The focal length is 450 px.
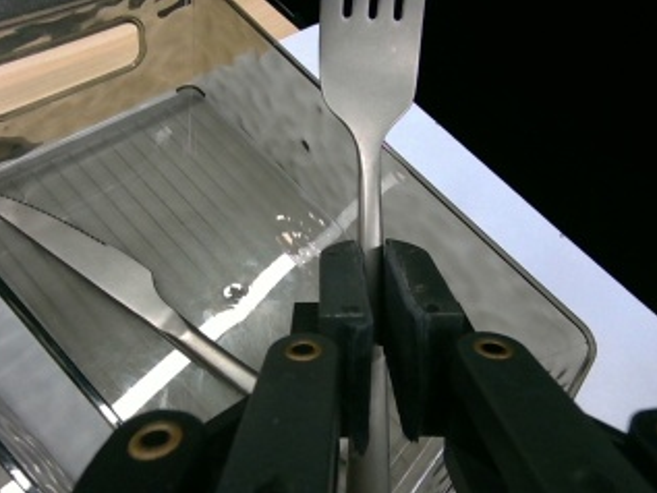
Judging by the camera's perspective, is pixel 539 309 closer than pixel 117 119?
Yes

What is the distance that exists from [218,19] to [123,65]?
0.187 feet

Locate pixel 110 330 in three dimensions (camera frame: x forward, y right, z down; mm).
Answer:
(208, -100, 39)

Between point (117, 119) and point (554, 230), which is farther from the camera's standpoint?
point (554, 230)

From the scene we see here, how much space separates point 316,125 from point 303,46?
0.147 m

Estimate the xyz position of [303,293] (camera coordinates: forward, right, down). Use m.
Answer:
(0.244, -0.013, 0.025)

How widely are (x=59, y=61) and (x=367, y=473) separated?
226mm

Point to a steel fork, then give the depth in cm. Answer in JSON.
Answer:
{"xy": [367, 143], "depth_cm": 9.1}

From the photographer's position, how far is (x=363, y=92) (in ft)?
0.297

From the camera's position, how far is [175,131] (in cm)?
27.2

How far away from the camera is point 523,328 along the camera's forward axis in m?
0.212

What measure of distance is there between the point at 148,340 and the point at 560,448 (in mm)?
196

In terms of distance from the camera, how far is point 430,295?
7.9 cm

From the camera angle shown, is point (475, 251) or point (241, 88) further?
point (241, 88)

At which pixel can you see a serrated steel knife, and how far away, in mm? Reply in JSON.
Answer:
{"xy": [106, 270], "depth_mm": 218}

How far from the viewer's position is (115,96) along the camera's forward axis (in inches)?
9.97

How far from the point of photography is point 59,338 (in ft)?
0.653

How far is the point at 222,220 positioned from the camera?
0.252 metres

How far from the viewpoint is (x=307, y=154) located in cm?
25.3
